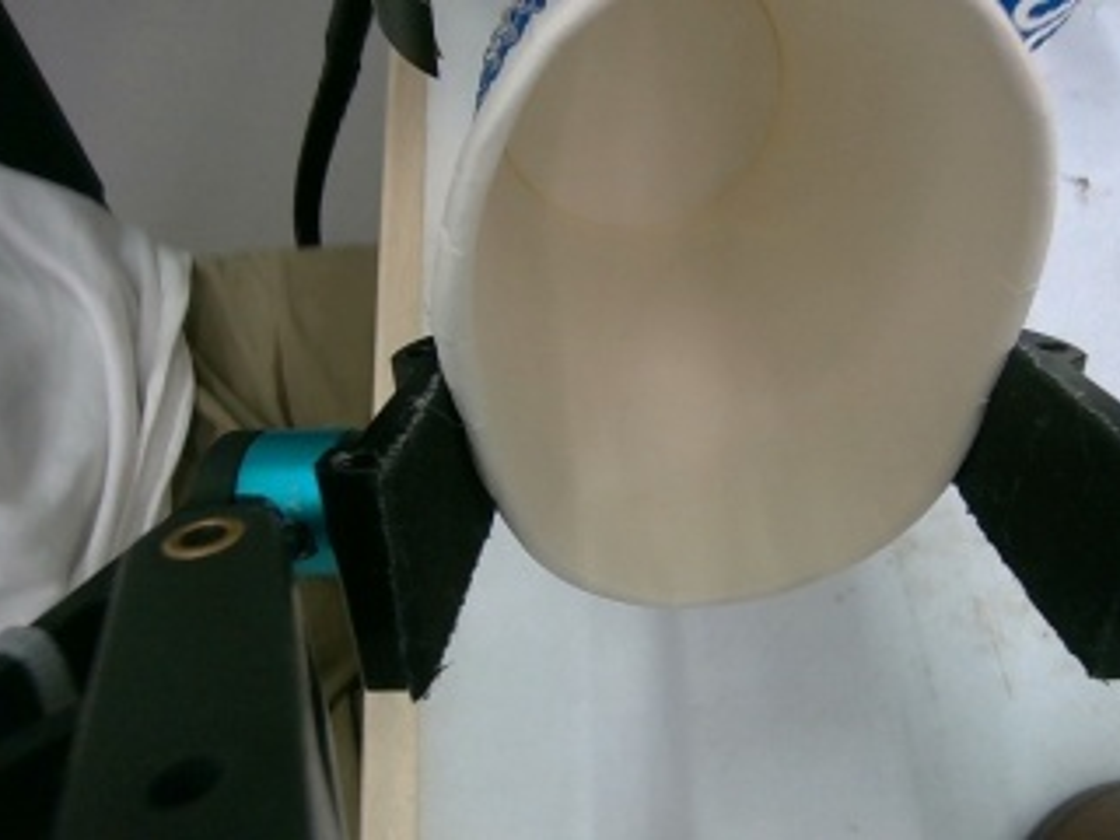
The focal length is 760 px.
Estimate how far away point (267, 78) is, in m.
1.143
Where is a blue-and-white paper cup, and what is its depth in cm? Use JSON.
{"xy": [754, 194], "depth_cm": 14.8}
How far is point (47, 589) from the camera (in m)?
0.231
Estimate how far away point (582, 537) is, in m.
0.102
